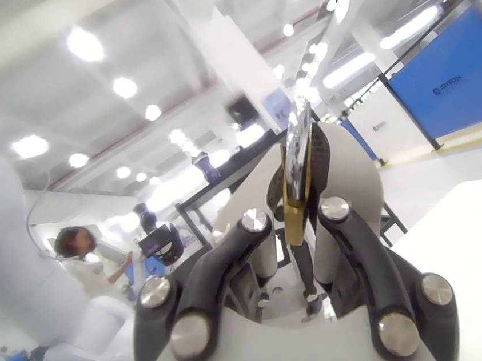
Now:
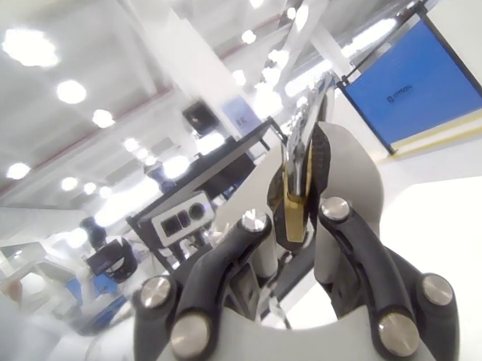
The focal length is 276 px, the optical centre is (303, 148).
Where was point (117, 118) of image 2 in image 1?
[165, 112]
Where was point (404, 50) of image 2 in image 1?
[452, 38]
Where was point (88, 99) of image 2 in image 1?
[138, 94]
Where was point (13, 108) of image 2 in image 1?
[74, 103]
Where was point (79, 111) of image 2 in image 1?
[131, 105]
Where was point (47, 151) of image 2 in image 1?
[104, 142]
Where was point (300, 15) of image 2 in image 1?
[340, 6]
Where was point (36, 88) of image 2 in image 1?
[93, 83]
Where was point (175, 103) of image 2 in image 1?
[218, 97]
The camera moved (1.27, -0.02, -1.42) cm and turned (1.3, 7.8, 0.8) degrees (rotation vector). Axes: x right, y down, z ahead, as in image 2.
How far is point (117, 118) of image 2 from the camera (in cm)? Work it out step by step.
In image 1: (165, 112)
Lens distortion: small
Corrected for the turn = (165, 112) rotated by (-1.3, -7.8, -0.8) degrees = (114, 118)
Shift in x = 114 - 117 = -3 px, too small to triangulate
Depth: about 430.9 cm
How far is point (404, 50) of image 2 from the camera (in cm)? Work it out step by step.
In image 1: (452, 38)
Lens distortion: small
Corrected for the turn = (452, 38) rotated by (-1.3, -7.8, -0.8) degrees = (404, 50)
Shift in x = 404 - 404 = 0 px, too small to triangulate
Depth: about 264.8 cm
